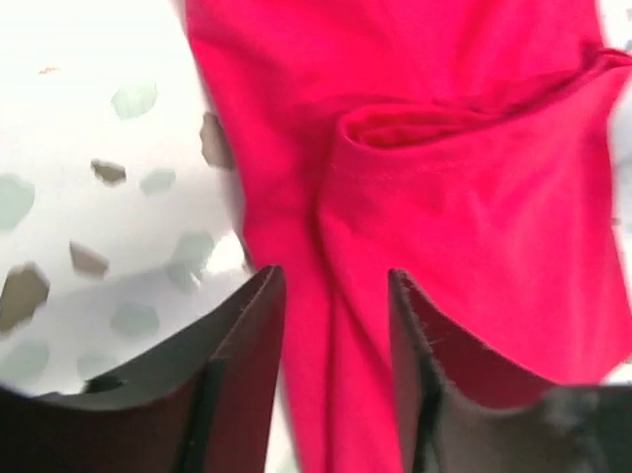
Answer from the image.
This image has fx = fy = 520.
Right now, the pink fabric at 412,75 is 9.0cm from the gripper tips.
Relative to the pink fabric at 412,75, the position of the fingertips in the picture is lower.
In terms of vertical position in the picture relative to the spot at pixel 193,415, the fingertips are further up.
